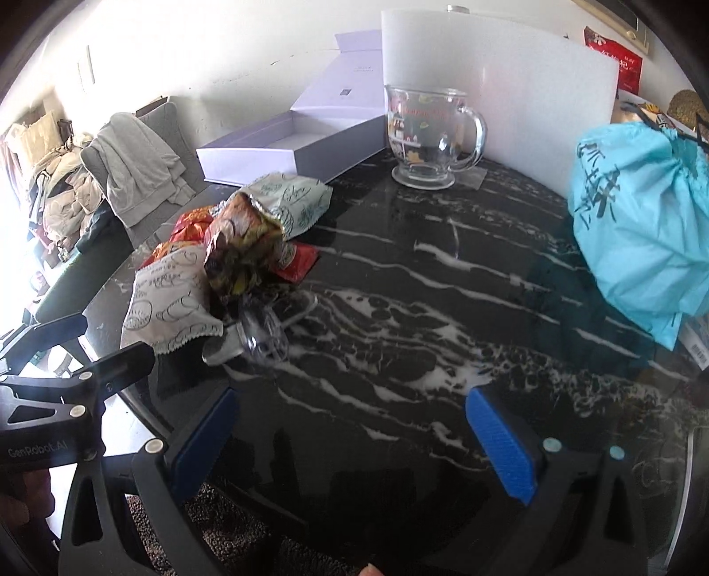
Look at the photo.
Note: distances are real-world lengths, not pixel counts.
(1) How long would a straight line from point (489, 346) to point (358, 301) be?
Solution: 9.4 cm
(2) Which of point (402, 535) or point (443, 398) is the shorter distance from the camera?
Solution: point (402, 535)
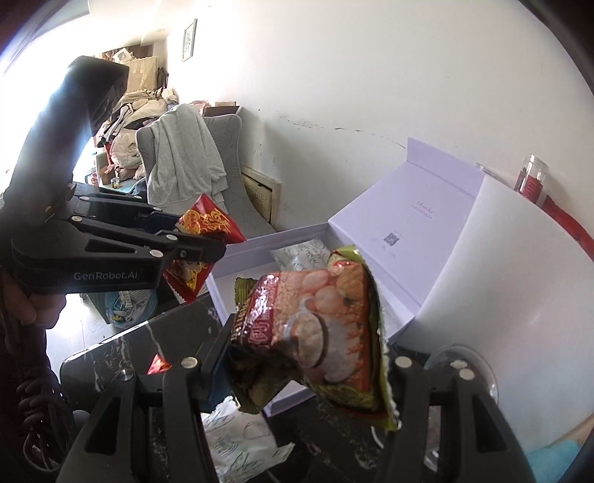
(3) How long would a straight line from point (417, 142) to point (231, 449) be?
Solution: 53.3 cm
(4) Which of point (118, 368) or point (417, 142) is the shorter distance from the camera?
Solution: point (118, 368)
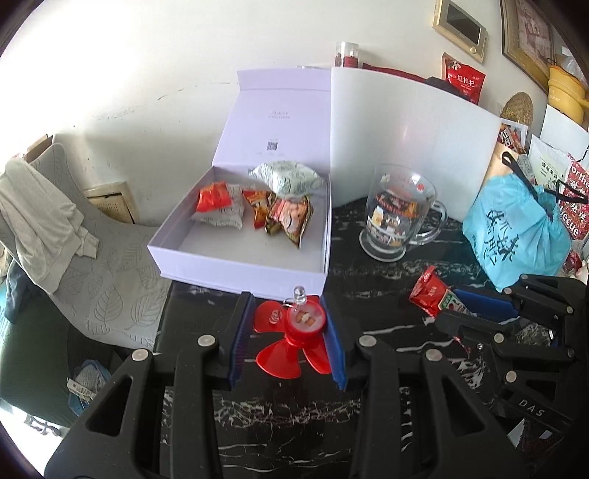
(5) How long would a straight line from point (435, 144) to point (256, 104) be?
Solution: 38.0 cm
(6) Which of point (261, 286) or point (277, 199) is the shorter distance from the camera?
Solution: point (261, 286)
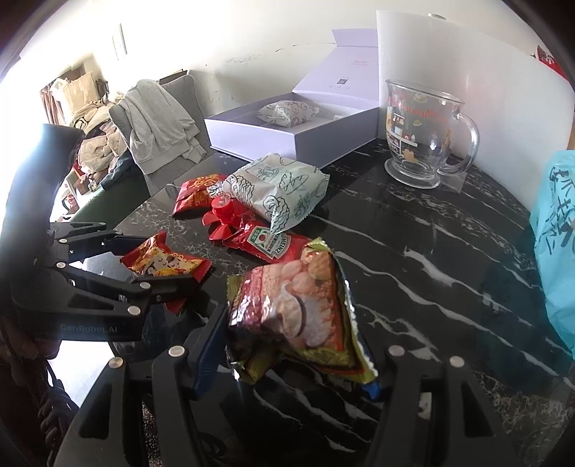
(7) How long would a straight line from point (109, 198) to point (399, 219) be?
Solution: 101.9 cm
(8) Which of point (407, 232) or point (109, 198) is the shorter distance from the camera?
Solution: point (407, 232)
